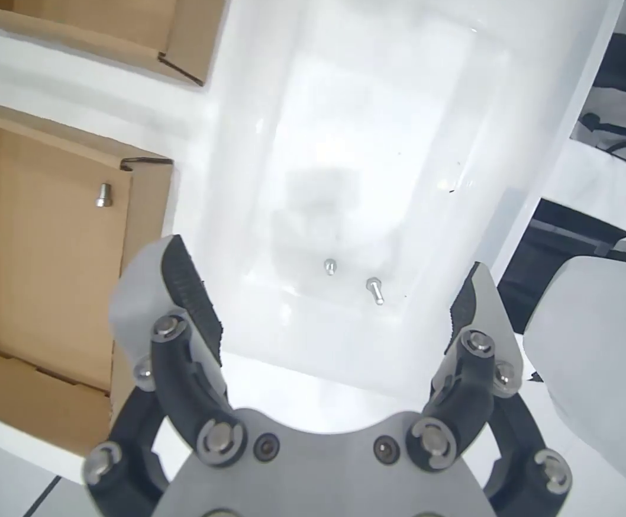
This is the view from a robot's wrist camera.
From this vantage point, how far off is the point at (109, 256)? Tell me briefly. Answer: It's about 11.6 in away.
Can you tell if the point at (89, 211) is more than 5 in away from the camera? Answer: Yep
What is the depth value of the point at (280, 267)? Tell me briefly. Answer: Around 11.3 in.
Which is closer to where the photo was taken from, the point at (96, 413) or the point at (513, 511)? Tell me briefly. Answer: The point at (513, 511), it seems.
what depth is the point at (283, 30) at
Tell me briefly. Answer: 8.8 in from the camera.
